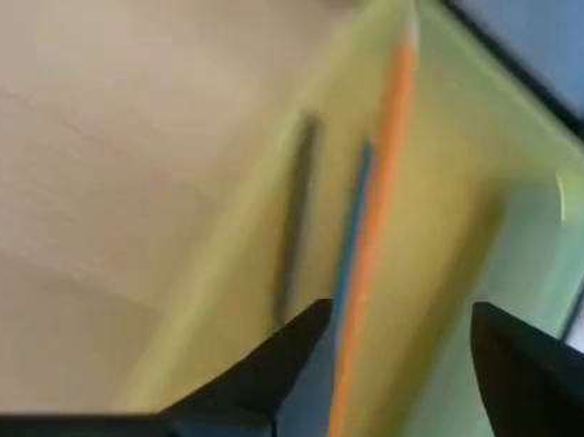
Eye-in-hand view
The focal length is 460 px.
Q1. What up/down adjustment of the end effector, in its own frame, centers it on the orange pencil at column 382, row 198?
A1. 0.5 centimeters up

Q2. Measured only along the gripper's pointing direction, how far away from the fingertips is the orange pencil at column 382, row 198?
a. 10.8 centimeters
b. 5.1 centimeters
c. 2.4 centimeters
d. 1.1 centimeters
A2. a.

